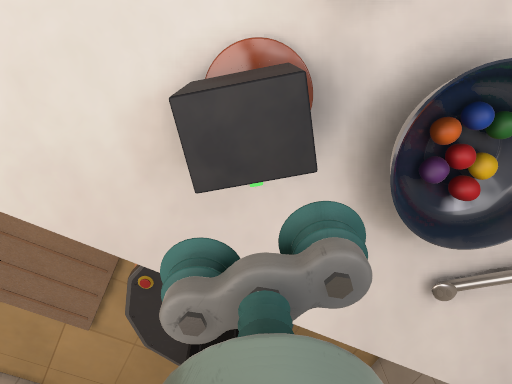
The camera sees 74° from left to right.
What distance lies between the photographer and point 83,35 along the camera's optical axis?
28.8 cm

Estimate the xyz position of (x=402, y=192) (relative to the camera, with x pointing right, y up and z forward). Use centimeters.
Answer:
(14.1, 0.0, 33.0)

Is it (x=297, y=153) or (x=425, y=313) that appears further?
(x=425, y=313)

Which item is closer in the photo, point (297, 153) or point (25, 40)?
point (297, 153)

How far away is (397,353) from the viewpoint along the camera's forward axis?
1.471ft

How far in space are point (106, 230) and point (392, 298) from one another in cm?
33.8

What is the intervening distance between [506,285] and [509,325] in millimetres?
67

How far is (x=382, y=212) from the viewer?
1.191 feet

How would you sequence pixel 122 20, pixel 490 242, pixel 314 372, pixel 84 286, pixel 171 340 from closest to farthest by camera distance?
pixel 314 372 → pixel 122 20 → pixel 490 242 → pixel 171 340 → pixel 84 286

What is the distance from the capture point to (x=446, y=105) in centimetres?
30.6

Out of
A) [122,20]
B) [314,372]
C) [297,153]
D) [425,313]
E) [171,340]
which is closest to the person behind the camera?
[314,372]

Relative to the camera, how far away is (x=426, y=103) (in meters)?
0.267

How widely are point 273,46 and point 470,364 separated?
47.9 cm

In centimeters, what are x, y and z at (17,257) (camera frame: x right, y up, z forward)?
(-88.6, -24.3, 127.2)

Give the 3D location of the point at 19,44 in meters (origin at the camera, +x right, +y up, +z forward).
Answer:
(-0.200, 0.125, 0.290)

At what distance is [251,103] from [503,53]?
0.244 meters

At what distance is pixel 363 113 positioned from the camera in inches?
12.61

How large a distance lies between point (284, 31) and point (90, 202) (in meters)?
0.251

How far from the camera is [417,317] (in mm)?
424

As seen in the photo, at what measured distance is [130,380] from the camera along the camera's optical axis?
158.6cm

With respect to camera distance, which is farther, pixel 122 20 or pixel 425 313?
pixel 425 313

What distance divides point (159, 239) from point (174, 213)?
1.45 inches

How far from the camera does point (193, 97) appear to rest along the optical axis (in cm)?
22.0
